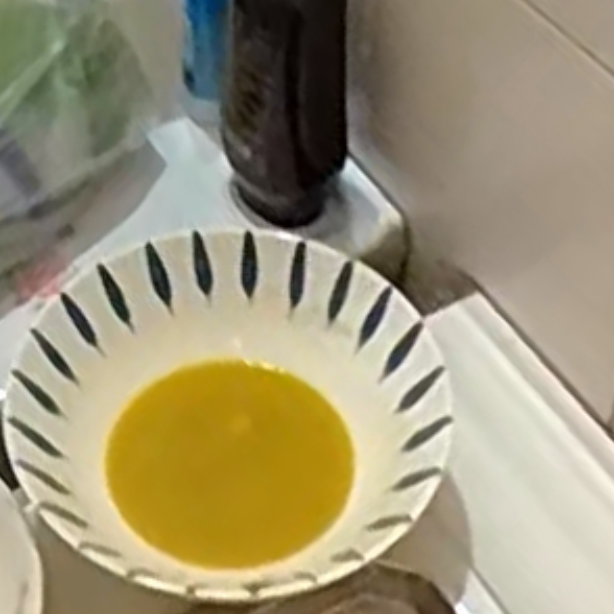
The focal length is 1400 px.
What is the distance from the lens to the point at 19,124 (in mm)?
766

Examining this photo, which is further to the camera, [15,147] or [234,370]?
[15,147]

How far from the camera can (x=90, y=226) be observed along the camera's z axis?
0.842 m

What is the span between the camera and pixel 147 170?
2.834ft

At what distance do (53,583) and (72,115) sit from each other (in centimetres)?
27.4

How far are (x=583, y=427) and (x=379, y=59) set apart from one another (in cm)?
23.9

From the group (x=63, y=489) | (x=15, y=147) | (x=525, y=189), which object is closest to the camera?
(x=63, y=489)

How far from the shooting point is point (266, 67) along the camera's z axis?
0.760 metres

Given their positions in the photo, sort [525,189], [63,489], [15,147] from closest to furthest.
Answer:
[63,489] → [15,147] → [525,189]

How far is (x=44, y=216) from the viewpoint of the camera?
2.687 feet

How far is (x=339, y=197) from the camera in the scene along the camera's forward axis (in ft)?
2.739

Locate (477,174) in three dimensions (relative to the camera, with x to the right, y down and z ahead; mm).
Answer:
(100, -79, 846)

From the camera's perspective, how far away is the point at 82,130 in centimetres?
80.0

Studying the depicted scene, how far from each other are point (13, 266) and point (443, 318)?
24.7cm

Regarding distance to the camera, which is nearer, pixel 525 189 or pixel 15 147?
pixel 15 147

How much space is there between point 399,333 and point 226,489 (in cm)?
11.3

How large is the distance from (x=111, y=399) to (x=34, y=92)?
0.629 ft

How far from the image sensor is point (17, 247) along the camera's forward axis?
806 mm

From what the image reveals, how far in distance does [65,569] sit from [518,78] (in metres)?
0.388

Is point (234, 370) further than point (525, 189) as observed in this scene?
No

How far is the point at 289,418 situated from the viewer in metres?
0.691

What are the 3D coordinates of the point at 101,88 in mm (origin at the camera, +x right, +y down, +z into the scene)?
(-120, -128, 809)

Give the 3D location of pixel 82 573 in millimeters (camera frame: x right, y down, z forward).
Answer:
(-105, 124, 660)
